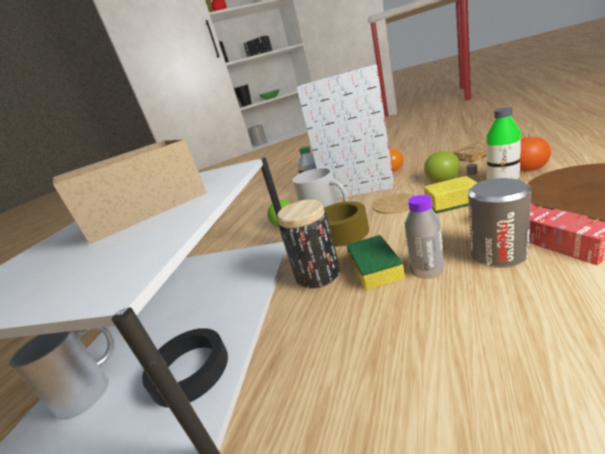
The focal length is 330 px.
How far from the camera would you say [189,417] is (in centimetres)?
28.4

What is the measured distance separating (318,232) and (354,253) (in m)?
0.084

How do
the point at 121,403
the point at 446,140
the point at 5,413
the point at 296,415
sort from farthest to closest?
the point at 446,140 > the point at 5,413 > the point at 121,403 > the point at 296,415

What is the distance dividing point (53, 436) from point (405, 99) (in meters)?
2.161

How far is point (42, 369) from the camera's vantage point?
372 mm

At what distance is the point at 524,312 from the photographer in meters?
0.385

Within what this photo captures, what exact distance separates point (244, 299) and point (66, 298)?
27.9 centimetres

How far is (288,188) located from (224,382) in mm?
716

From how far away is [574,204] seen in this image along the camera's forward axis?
21.57 inches

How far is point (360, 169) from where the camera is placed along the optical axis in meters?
0.810

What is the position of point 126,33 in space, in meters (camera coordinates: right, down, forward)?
(-0.759, -0.832, 1.404)

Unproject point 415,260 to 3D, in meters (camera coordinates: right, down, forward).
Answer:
(0.165, 0.049, 0.478)

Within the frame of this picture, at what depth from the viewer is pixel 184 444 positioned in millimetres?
335

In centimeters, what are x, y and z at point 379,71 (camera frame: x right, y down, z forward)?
(37.8, -76.3, 160.0)

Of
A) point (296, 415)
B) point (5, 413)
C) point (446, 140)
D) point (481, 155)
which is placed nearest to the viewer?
point (296, 415)

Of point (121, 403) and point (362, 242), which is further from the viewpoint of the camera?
point (362, 242)

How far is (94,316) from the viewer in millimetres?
249

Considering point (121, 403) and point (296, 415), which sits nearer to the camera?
point (296, 415)

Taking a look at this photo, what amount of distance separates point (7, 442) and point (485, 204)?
668 millimetres

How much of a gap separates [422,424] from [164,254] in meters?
0.293

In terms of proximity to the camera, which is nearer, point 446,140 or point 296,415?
point 296,415

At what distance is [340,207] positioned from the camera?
0.692 metres

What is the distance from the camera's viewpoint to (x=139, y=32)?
4.663 ft
